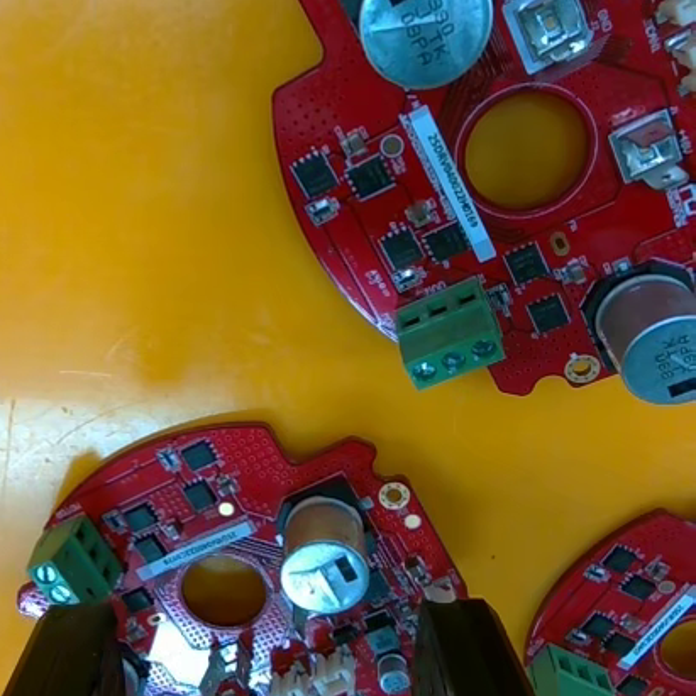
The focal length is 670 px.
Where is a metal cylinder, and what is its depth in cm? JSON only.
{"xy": [652, 334], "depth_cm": 9.7}
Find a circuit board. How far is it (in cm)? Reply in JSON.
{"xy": [281, 691], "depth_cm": 13.8}
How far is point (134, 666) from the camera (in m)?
0.149
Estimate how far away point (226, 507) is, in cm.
13.4
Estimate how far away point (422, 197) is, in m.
0.107
